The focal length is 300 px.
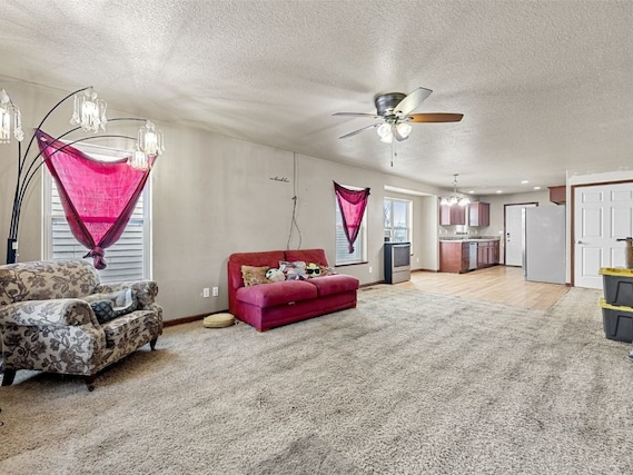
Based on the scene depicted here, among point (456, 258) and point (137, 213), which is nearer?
point (137, 213)

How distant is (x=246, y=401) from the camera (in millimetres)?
2065

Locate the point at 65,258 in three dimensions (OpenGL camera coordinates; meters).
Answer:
(-2.57, -0.22, -3.12)

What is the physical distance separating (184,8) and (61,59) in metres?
1.35

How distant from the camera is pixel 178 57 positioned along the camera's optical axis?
7.58 feet

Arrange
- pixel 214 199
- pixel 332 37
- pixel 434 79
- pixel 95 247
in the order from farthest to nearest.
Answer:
pixel 214 199, pixel 95 247, pixel 434 79, pixel 332 37

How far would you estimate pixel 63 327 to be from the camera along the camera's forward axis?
84.8 inches

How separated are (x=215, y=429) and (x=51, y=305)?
147cm

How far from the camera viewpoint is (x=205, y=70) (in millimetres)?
2510

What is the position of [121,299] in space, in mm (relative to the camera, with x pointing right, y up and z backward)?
(-1740, -558, -2723)

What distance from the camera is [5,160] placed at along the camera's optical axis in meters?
2.77

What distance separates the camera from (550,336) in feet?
10.8

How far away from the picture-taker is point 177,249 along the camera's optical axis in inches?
150

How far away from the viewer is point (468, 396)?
210 cm

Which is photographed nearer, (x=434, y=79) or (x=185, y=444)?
(x=185, y=444)

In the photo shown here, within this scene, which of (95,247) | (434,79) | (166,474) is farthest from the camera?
(95,247)

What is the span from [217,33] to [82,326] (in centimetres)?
224

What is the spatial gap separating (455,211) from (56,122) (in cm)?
898

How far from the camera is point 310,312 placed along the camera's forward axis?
12.8 ft

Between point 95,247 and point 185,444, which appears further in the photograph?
point 95,247

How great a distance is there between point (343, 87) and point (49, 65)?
7.98 feet

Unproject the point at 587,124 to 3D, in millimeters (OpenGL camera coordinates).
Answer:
(3235, 1350, -3595)

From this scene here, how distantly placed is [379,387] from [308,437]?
2.41 feet
